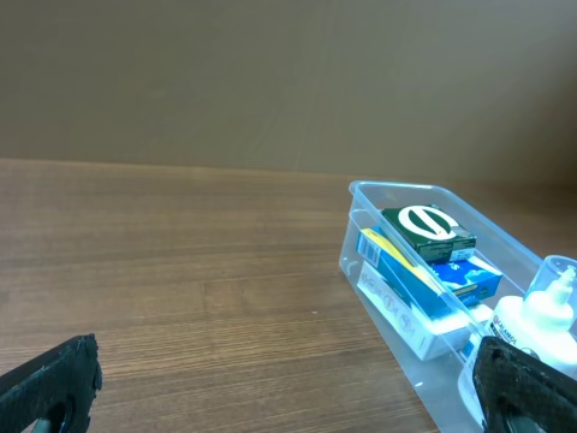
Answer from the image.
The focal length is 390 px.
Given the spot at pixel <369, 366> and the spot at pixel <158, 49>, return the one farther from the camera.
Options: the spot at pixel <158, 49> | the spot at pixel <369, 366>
the spot at pixel <158, 49>

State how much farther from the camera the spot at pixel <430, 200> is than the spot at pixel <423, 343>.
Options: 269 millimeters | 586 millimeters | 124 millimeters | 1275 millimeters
124 millimeters

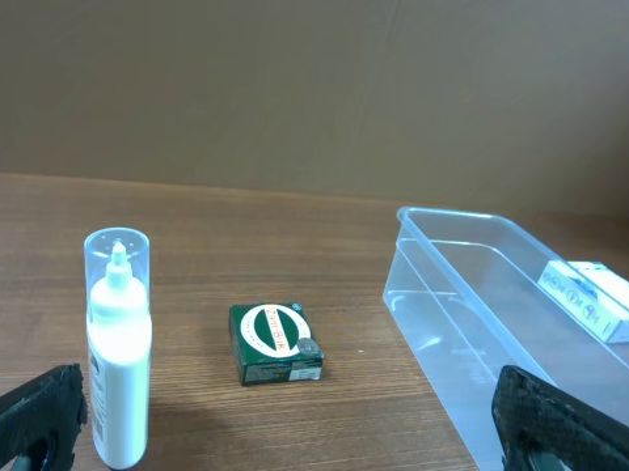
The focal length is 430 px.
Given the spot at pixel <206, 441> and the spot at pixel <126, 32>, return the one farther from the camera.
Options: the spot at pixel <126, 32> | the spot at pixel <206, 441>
the spot at pixel <126, 32>

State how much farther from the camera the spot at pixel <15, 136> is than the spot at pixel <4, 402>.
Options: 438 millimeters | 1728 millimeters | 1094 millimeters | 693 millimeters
438 millimeters

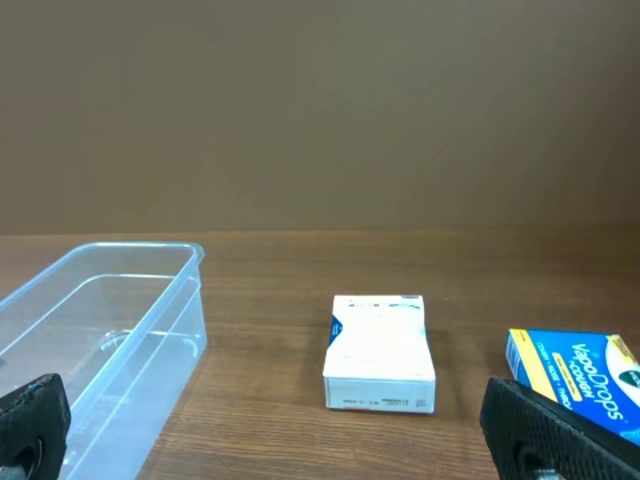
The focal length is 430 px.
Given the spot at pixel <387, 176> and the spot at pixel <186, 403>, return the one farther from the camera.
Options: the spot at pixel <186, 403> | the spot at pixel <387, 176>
the spot at pixel <387, 176>

